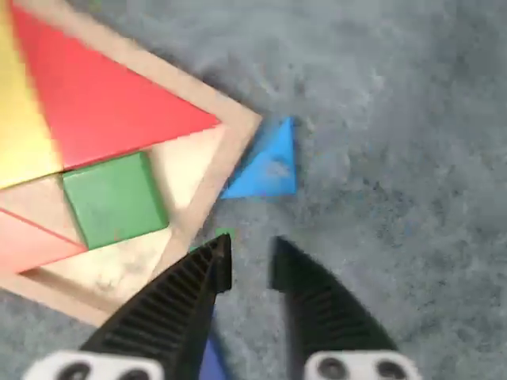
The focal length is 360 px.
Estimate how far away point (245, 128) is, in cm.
15.4
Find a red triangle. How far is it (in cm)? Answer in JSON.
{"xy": [95, 102], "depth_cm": 14.7}
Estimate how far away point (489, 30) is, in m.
0.162
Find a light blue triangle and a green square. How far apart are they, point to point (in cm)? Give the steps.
Light blue triangle: pixel (265, 169), depth ≈ 16.1 cm
Green square: pixel (118, 199), depth ≈ 15.4 cm
Offset across the image ≈ 6.5 cm
Depth offset = 16.1 - 15.4 = 0.7 cm
Total distance = √(offset across the image² + depth offset²) = √(6.5² + 0.7²) = 6.5 cm
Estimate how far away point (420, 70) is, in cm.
16.4
